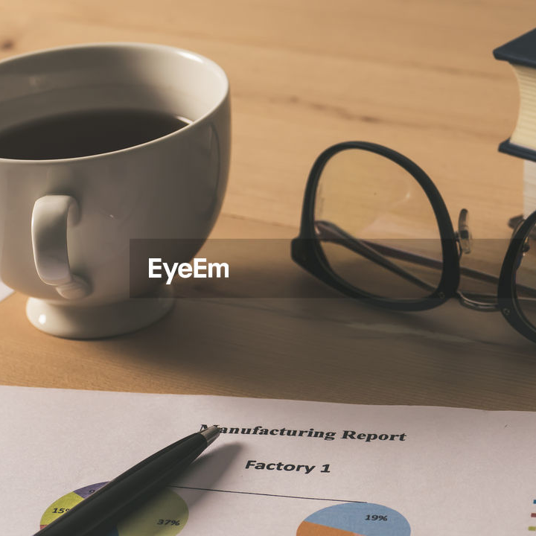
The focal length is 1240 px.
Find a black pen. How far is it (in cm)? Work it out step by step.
Location: (129, 489)
Edge pixels: (36, 535), (219, 430)
Span in the image = √((219 − 36)² + (535 − 430)²) = 211 px
Physical span ≈ 5.7 cm
Distance from the camera = focal length × physical span ÷ span in the image = 1240 × 5.7 ÷ 211 = 33.5 cm
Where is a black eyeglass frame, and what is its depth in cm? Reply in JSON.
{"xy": [509, 305], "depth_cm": 39.4}
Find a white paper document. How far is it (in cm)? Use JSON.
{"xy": [297, 471], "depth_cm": 34.8}
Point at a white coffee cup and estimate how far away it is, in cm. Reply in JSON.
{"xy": [91, 192], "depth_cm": 35.9}
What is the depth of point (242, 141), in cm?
52.4
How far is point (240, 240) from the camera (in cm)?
45.7
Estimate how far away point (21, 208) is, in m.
0.361
